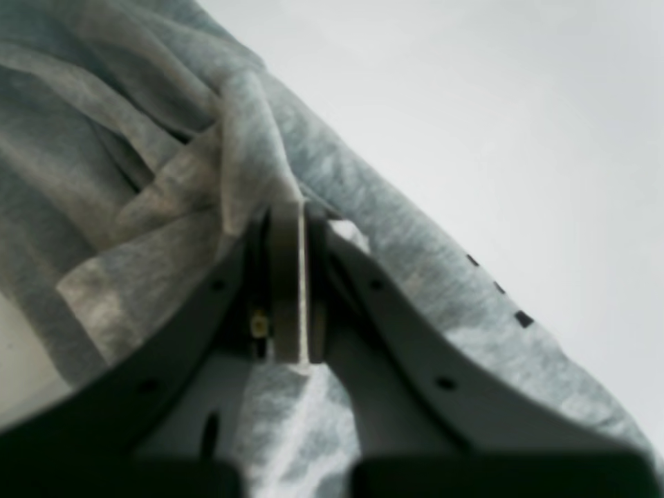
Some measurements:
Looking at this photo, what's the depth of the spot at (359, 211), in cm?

17 cm

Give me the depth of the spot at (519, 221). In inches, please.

7 in

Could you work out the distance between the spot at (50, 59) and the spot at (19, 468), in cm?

24 cm

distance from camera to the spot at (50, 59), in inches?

8 in

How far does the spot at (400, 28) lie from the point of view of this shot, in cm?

21 cm

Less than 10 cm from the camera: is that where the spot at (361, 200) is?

No

